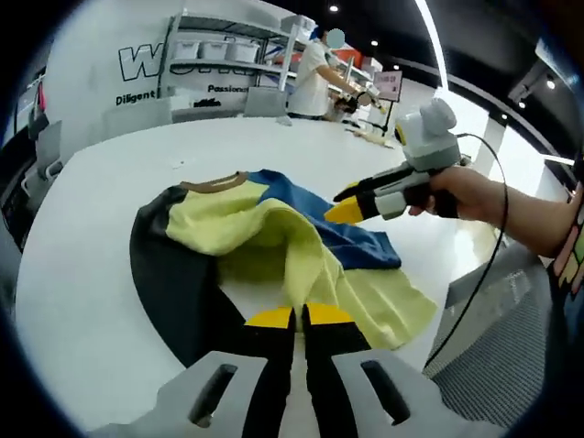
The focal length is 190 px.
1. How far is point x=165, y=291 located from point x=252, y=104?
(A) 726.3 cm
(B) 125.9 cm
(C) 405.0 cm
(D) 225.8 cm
D
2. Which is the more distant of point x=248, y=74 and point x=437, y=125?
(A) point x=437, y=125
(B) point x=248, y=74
B
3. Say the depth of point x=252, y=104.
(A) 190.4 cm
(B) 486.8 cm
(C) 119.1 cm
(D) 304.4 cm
A
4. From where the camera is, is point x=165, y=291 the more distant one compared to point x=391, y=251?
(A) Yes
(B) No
B
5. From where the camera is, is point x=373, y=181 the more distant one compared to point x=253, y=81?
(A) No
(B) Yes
A
